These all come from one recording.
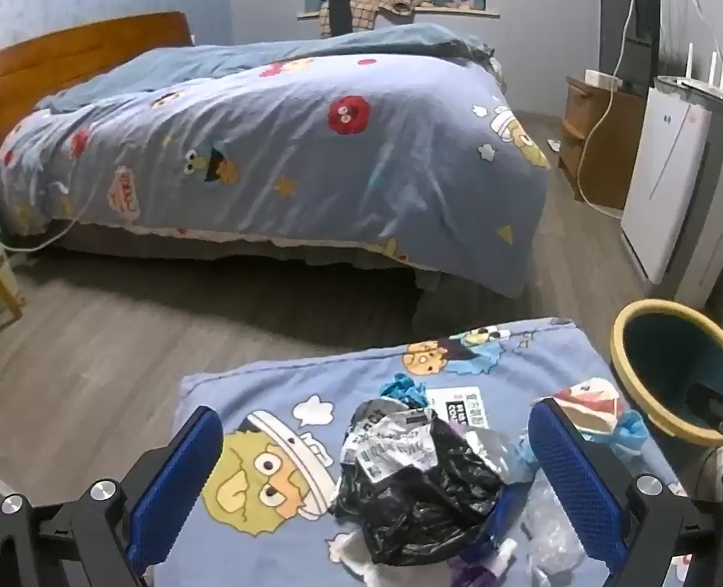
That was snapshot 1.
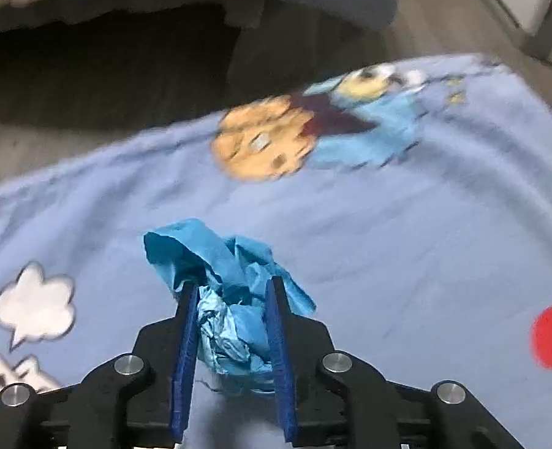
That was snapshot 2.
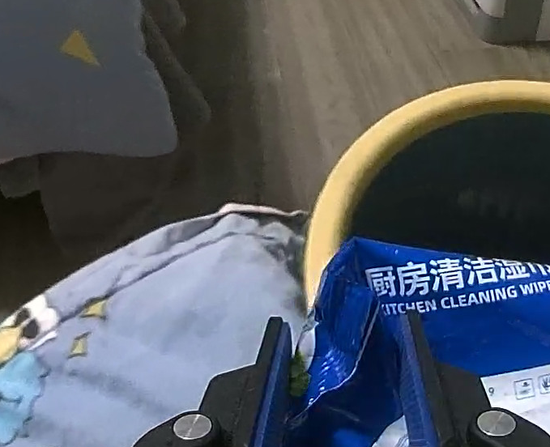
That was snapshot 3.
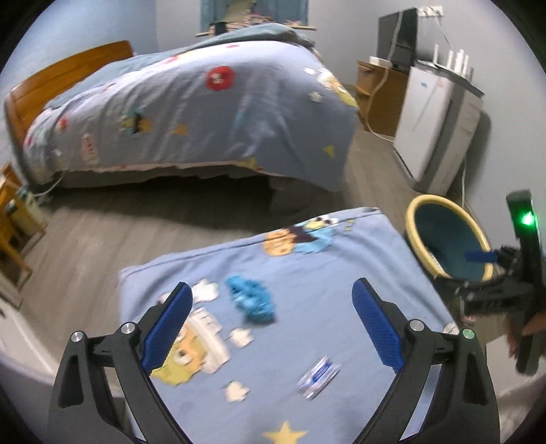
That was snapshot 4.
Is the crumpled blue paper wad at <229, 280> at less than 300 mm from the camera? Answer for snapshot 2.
yes
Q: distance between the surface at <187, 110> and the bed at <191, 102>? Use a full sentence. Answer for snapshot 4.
The direct distance between the surface at <187, 110> and the bed at <191, 102> works out to 24 mm.
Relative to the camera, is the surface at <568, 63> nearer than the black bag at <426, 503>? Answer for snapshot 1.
no
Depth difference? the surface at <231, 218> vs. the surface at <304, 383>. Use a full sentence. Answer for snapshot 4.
Relative to the camera, the surface at <231, 218> is deeper than the surface at <304, 383> by 503 mm.
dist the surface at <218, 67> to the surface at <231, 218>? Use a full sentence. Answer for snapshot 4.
The surface at <218, 67> and the surface at <231, 218> are 485 mm apart.
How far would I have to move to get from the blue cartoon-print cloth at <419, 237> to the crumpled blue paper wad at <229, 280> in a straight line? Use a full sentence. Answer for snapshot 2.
Measured point to point, the blue cartoon-print cloth at <419, 237> and the crumpled blue paper wad at <229, 280> are 111 mm apart.
